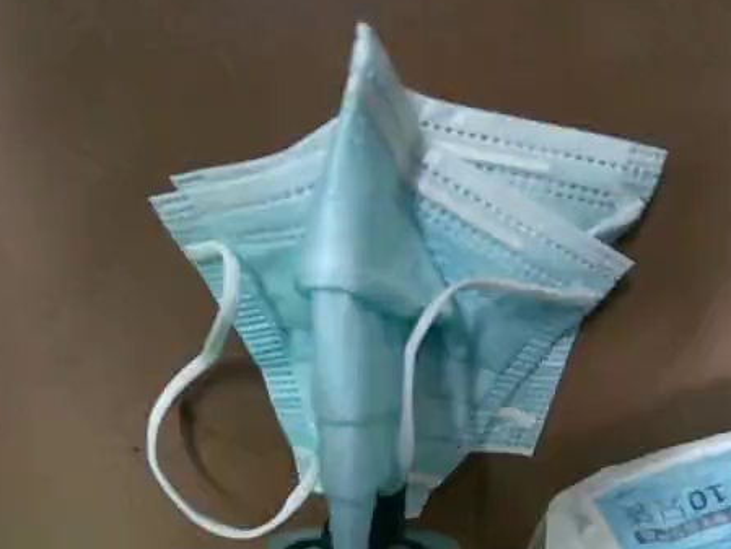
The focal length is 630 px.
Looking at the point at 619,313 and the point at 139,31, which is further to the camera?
the point at 619,313

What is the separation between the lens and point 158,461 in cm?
17.2

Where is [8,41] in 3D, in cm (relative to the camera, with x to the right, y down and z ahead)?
(-6.9, -4.5, 12.9)

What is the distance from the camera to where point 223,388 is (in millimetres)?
164

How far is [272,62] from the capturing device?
0.425 ft

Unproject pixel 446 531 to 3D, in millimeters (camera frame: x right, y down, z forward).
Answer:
(24, 74, 178)

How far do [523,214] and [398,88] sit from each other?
3.8 cm

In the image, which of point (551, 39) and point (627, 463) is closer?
point (551, 39)

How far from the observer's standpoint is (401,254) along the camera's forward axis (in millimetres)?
132

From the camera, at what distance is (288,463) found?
17.2 centimetres

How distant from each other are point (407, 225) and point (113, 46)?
68 millimetres

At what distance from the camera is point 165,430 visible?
16.9 centimetres

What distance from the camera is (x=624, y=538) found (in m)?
0.160

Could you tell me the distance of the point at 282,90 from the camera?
0.432ft

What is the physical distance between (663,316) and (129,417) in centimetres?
13.8
